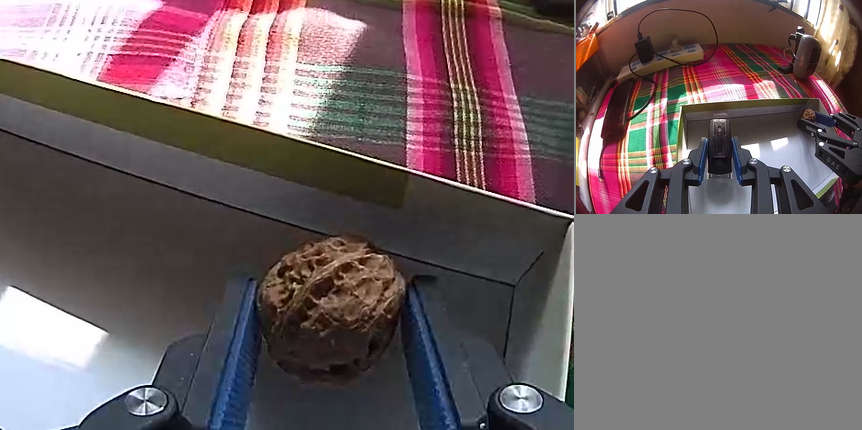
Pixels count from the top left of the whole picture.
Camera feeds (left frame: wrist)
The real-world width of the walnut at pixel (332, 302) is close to 2.9 centimeters.
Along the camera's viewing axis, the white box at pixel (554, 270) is 11.2 centimeters out.
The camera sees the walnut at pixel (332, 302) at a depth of 10.5 centimeters.
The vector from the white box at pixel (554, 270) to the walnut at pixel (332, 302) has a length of 4.8 centimeters.
